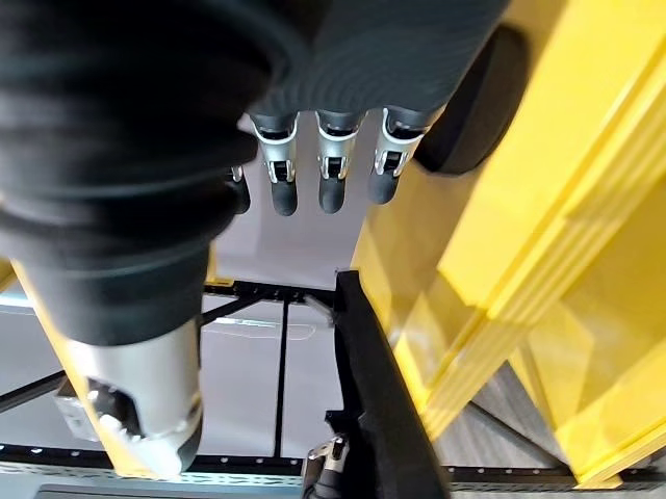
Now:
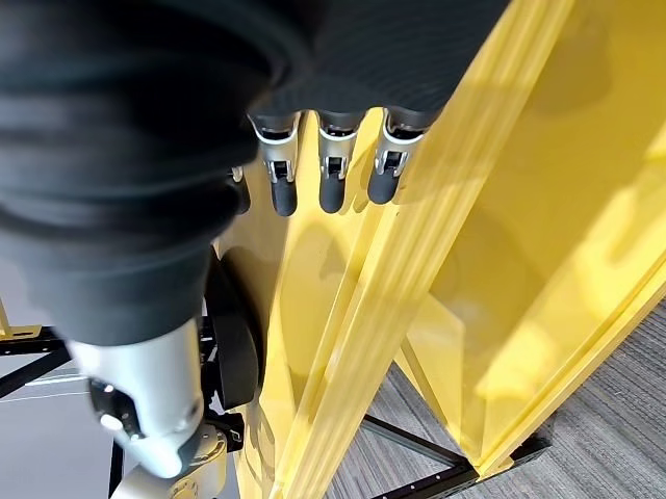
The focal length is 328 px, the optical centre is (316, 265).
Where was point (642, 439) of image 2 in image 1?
out of view
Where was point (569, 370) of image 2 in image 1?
out of view
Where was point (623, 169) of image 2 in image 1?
out of view
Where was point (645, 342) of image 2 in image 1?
out of view
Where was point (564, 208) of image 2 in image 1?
out of view
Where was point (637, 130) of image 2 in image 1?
out of view
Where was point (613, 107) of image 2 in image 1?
out of view
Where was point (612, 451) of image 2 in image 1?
out of view
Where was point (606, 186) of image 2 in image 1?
out of view
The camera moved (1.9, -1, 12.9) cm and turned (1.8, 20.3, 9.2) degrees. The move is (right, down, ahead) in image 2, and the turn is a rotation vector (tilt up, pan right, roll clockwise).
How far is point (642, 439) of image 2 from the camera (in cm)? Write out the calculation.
Match in image 1: out of view, so can't triangulate
Depth ≈ 44.0 cm
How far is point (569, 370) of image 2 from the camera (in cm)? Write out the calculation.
Match in image 1: out of view, so can't triangulate
Depth ≈ 39.7 cm
